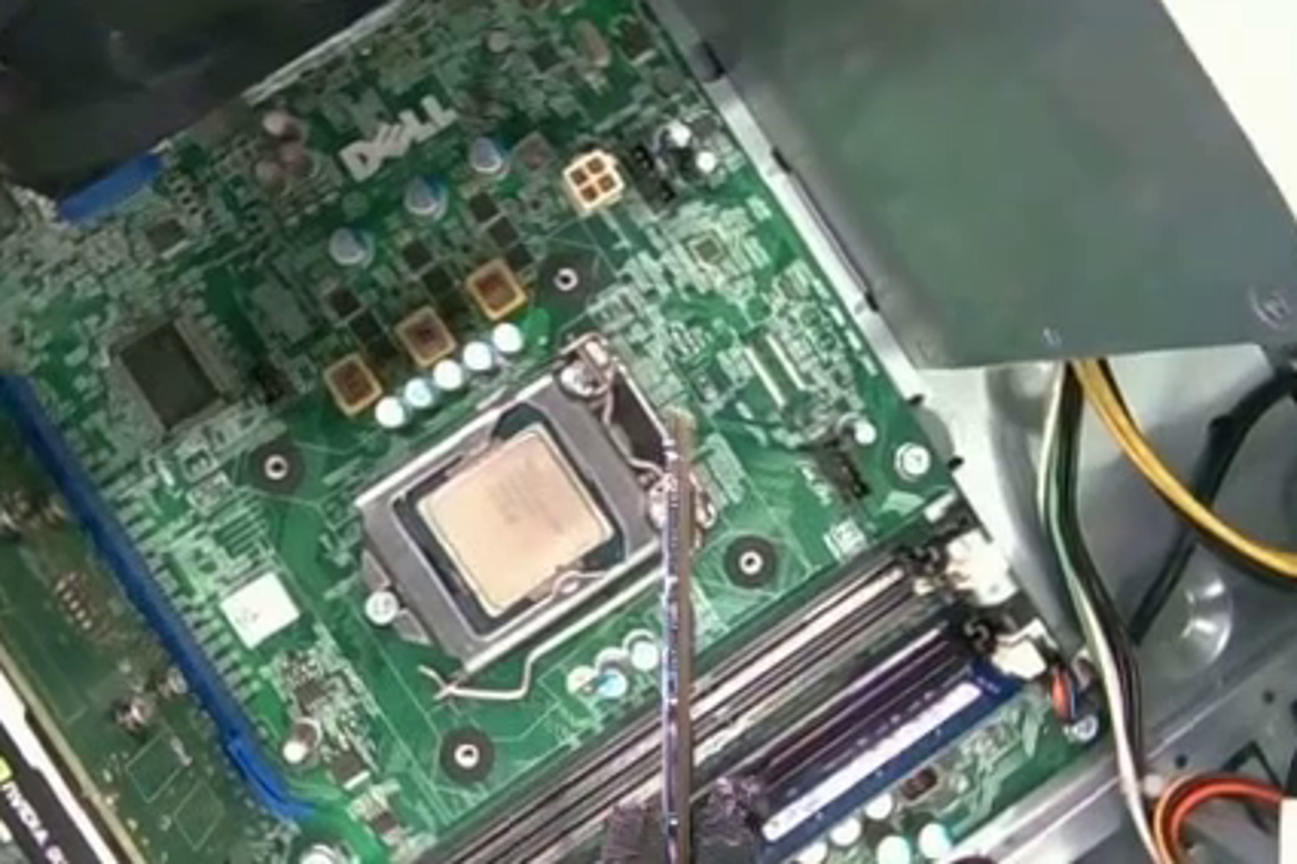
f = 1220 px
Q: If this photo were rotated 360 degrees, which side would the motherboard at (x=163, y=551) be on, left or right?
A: Left.
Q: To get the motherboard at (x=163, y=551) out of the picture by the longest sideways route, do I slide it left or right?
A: Right.
